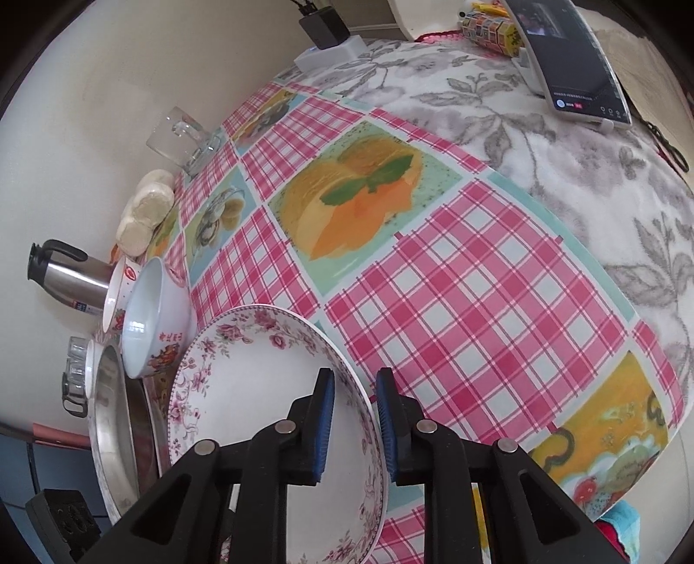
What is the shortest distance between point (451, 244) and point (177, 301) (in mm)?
200

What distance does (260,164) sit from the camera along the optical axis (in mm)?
245

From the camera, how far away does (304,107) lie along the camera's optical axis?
0.248 metres

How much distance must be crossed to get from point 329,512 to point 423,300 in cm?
12.4

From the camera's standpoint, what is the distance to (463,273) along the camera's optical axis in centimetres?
12.3

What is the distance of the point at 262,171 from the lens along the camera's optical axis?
9.40 inches

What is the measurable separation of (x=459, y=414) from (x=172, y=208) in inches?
19.39

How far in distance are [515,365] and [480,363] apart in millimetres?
17

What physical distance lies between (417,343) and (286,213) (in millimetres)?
142

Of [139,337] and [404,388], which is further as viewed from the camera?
[139,337]

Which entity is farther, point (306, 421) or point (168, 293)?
point (168, 293)

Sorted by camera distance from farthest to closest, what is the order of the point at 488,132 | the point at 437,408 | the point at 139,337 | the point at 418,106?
the point at 139,337, the point at 418,106, the point at 488,132, the point at 437,408

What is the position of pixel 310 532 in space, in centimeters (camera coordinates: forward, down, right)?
(10.8, 12.8, -2.3)

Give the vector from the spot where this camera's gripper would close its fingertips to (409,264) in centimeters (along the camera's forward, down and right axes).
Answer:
(1.0, -5.9, 3.0)

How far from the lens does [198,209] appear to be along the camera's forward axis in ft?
0.957

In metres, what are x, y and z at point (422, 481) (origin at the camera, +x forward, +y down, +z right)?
(0.065, 0.052, 0.021)

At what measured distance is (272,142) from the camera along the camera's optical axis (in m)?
0.252

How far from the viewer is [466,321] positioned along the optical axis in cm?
11.7

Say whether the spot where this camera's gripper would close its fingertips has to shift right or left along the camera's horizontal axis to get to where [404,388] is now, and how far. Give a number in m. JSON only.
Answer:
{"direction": "right", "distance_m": 0.024}

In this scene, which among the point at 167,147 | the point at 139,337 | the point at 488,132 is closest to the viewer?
the point at 488,132

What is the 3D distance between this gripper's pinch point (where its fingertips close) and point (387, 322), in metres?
0.033

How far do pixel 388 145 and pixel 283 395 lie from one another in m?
0.186

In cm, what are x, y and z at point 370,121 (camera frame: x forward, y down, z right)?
(18.7, -15.7, 1.6)

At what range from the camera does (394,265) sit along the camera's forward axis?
0.471 feet

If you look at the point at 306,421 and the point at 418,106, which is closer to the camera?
the point at 306,421

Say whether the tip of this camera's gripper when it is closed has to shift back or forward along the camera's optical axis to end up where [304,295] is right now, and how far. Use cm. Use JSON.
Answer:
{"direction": "forward", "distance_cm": 3.7}

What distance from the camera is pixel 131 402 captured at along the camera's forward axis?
170 mm
